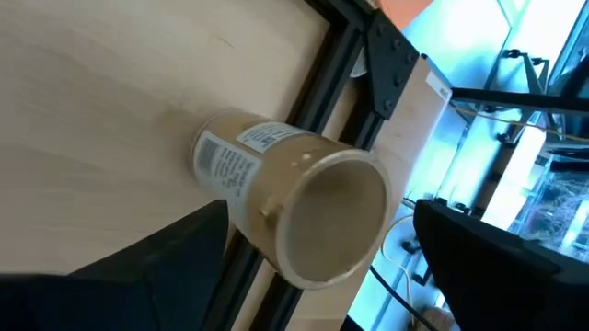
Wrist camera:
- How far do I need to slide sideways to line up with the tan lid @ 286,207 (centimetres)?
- 1.3 centimetres left.
